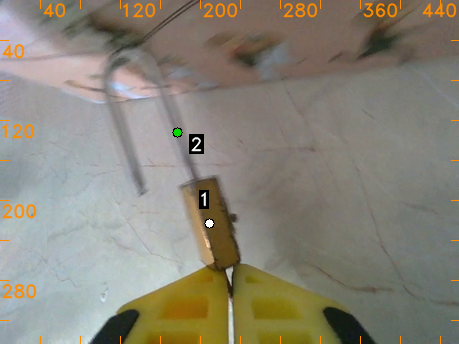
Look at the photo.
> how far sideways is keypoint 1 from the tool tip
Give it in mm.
left 6
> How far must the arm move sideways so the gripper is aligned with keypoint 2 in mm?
left 29
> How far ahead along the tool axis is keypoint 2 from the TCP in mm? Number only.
85
